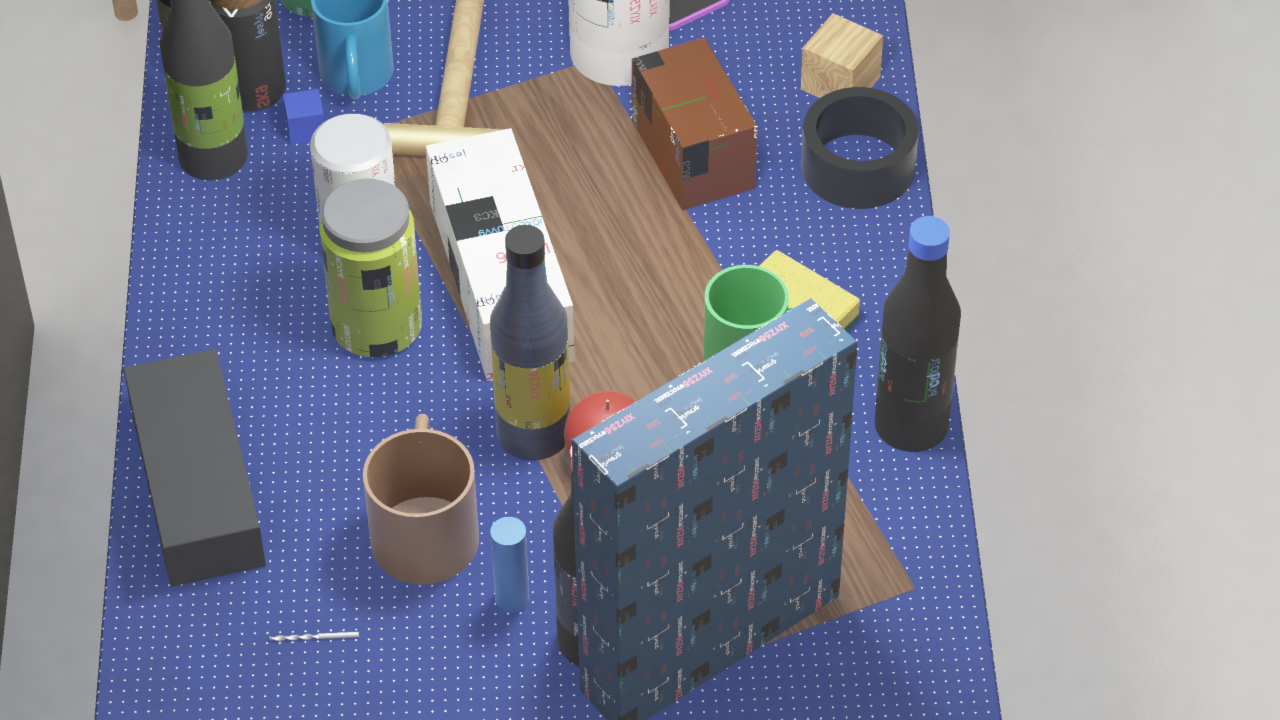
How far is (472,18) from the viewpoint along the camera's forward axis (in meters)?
2.886

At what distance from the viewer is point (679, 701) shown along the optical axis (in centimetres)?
245.2

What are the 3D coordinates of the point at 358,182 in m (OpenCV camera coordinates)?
(-0.224, -0.142, 2.597)

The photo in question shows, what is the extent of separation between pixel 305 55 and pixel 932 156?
1.048 metres

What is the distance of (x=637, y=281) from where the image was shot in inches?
107.07

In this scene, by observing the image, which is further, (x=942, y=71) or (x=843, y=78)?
(x=942, y=71)

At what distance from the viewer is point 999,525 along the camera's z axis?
3391mm

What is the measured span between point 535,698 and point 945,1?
165.0cm

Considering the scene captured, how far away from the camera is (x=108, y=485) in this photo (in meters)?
3.429

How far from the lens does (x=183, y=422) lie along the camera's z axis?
2.560 m

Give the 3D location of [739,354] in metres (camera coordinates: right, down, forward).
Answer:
(0.069, -0.004, 2.270)

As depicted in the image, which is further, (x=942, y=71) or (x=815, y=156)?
(x=942, y=71)

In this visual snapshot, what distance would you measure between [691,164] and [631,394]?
21.7 centimetres

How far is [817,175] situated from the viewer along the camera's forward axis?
2764mm

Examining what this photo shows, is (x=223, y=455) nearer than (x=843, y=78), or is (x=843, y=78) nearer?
(x=223, y=455)

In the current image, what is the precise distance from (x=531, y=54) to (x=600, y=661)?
707mm

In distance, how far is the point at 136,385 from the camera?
258.4 cm

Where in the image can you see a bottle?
(529, 352)
